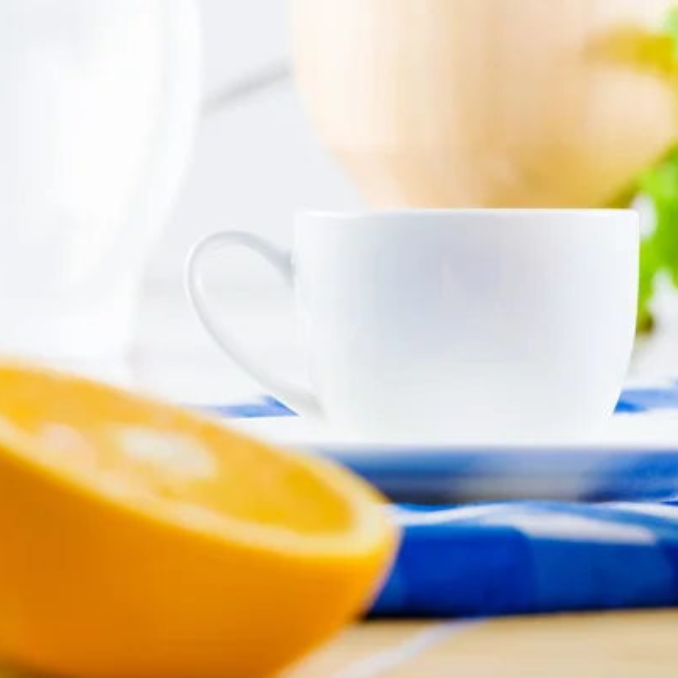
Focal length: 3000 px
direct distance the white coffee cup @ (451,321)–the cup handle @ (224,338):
0.09 metres.
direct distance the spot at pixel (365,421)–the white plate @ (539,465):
0.07 metres.
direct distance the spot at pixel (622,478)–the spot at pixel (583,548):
0.07 metres.
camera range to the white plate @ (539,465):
0.69 metres.
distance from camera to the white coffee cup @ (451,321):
0.73 metres.
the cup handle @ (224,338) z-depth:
0.80 metres.
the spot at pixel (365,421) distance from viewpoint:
0.75 metres.
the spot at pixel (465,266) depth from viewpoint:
0.73 metres.
